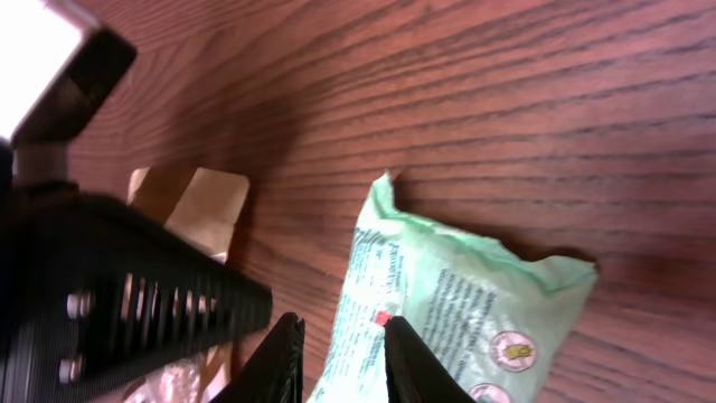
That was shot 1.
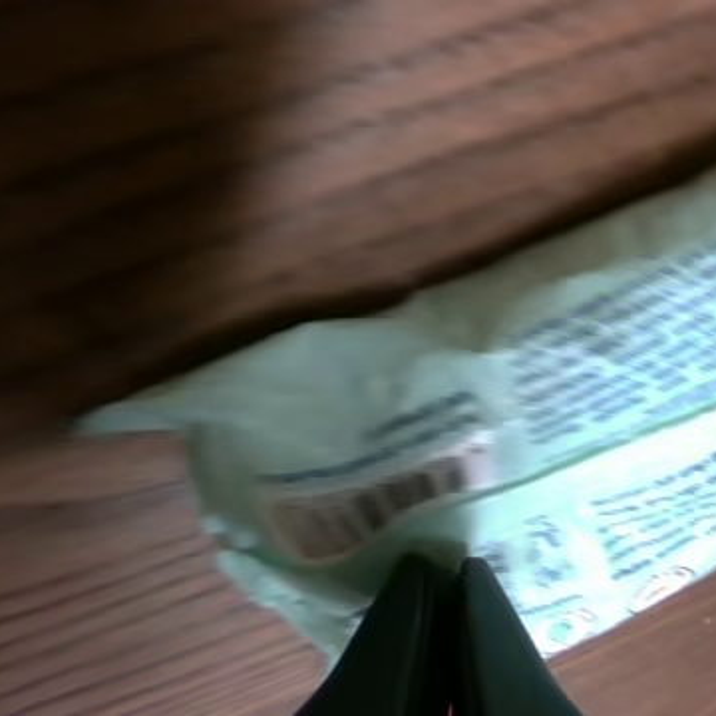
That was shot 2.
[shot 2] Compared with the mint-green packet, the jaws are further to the left in the image.
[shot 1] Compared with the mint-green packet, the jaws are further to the left in the image.
